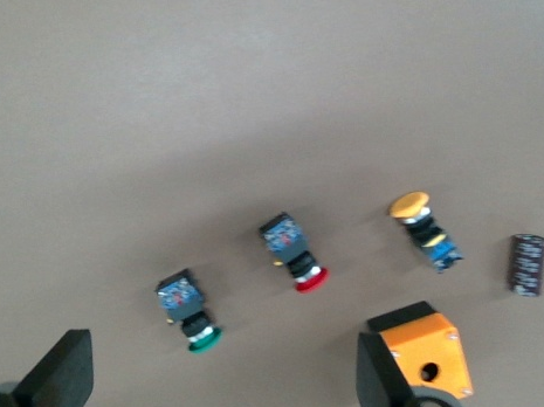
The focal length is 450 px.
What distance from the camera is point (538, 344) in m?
0.537

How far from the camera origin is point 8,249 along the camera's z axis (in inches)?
17.67

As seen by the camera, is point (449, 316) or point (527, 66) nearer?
point (527, 66)

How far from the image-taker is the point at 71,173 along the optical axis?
43.9cm

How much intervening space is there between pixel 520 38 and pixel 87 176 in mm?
457

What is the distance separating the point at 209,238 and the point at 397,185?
202mm

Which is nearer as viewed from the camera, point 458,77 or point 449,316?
point 458,77

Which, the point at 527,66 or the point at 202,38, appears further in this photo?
the point at 527,66

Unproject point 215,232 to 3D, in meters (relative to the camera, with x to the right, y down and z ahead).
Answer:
(-0.058, 0.029, 0.467)

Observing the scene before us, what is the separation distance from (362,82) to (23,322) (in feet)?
1.396

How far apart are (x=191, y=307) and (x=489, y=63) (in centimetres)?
38.9

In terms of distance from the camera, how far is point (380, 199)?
0.478 meters

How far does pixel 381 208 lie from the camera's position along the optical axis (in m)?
0.480

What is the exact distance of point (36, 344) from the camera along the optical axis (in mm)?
474

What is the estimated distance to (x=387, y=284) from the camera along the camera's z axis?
50.1 cm

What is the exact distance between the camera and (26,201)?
1.445 feet

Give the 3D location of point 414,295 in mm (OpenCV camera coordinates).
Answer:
(157, 100, 507)
